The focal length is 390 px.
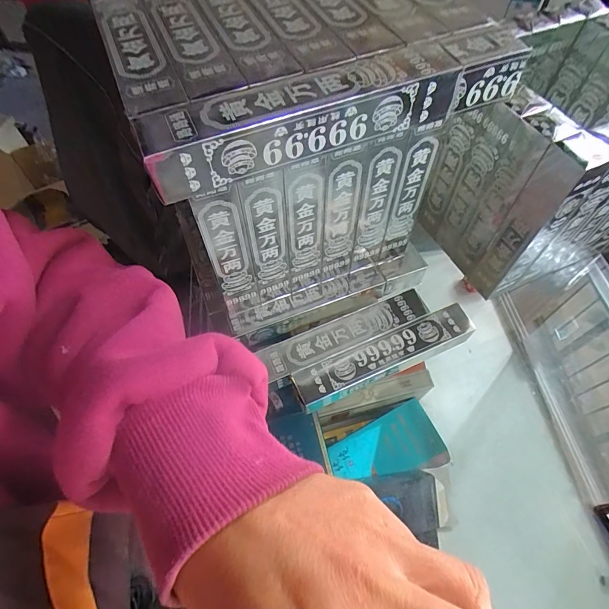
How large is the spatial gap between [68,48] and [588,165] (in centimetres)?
88.0

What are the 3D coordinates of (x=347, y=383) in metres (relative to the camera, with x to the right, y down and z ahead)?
(0.049, 0.090, 0.442)

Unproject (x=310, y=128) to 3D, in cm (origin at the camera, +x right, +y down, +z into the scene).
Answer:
(0.4, -12.3, 27.0)

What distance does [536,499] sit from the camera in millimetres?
605

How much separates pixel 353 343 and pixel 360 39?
0.983 ft

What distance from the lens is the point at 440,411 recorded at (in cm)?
67.7

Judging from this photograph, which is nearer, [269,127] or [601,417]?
[269,127]

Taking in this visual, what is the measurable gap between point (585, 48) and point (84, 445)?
2.266ft

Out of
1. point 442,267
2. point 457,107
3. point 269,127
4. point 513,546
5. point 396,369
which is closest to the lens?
point 269,127

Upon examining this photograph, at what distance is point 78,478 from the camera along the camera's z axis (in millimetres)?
164

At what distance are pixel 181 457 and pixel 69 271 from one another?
149mm

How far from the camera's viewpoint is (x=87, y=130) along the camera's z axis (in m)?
0.98

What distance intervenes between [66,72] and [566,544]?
1.28 m

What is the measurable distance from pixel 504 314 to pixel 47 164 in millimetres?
1702

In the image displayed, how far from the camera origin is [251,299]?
477 millimetres

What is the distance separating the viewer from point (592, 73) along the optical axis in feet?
1.60

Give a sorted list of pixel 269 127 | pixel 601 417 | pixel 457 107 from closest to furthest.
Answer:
pixel 269 127, pixel 457 107, pixel 601 417

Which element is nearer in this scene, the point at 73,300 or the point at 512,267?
the point at 73,300

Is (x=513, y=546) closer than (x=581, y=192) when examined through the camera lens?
No

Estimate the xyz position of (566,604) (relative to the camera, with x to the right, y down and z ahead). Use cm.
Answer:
(37.0, 42.4, 54.5)

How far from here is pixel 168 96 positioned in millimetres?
271

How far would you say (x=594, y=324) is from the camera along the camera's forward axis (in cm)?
198.2

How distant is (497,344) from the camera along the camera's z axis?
73.5 centimetres
